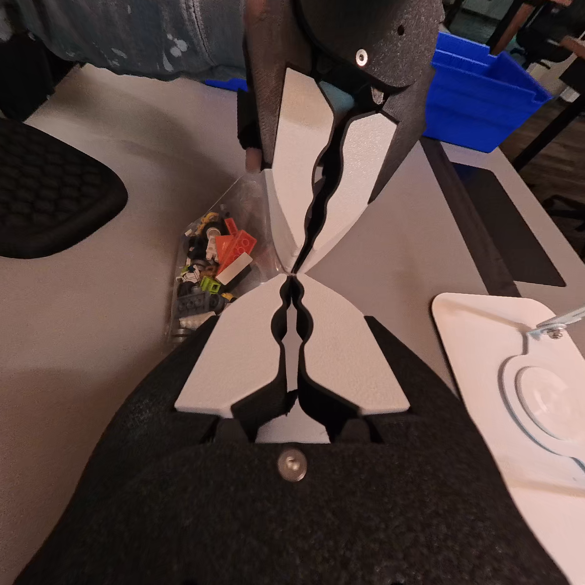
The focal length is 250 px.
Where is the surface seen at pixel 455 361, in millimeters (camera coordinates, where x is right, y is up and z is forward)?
(156, -66, 234)

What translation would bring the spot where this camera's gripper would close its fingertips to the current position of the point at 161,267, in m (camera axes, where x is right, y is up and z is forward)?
(-0.122, 0.015, 0.084)

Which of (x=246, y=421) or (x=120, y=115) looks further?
(x=120, y=115)

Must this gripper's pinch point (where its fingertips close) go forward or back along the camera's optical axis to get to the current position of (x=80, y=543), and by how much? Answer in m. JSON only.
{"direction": "back", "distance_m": 0.104}

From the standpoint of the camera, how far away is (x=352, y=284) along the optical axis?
262mm

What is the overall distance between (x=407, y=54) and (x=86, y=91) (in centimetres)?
44.0

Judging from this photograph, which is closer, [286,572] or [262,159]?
[286,572]

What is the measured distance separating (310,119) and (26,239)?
9.59 inches

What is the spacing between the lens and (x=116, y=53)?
220mm

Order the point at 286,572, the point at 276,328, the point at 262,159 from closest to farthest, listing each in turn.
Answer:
the point at 286,572, the point at 276,328, the point at 262,159

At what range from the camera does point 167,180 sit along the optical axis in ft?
0.936

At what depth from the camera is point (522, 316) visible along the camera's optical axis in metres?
0.281

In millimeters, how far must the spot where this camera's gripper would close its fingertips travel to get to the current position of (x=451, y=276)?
246

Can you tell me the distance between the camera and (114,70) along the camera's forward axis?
0.247 m

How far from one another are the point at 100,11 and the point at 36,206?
16.4cm

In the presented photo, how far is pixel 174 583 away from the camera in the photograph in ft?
0.120

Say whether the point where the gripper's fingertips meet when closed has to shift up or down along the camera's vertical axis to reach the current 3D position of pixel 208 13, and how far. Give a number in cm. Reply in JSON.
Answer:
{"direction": "up", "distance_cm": 18.6}

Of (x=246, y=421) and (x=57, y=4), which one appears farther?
(x=57, y=4)

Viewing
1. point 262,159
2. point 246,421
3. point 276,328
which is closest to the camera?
point 246,421

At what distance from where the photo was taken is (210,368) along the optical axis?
0.075m

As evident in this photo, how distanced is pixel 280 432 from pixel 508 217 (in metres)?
0.462

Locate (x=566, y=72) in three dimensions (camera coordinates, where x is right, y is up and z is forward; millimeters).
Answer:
(1544, 1242, 1383)

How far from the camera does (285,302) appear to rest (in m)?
0.114

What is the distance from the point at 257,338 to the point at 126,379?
15.0 centimetres

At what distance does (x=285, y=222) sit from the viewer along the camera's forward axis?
0.127 m

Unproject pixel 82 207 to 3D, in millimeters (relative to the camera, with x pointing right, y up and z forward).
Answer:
(-191, 78, 223)

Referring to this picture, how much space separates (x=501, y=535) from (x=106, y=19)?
356 mm
